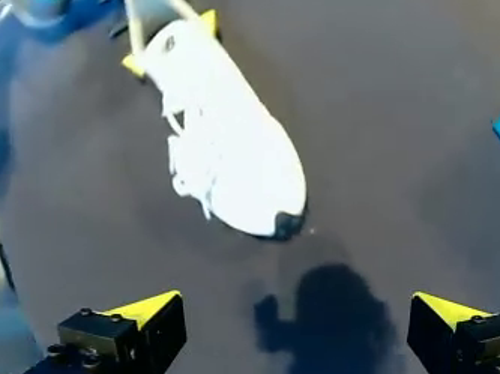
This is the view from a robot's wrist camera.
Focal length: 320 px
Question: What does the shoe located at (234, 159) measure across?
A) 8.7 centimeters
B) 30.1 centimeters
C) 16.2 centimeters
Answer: A

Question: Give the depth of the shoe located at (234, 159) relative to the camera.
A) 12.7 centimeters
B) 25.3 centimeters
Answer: B

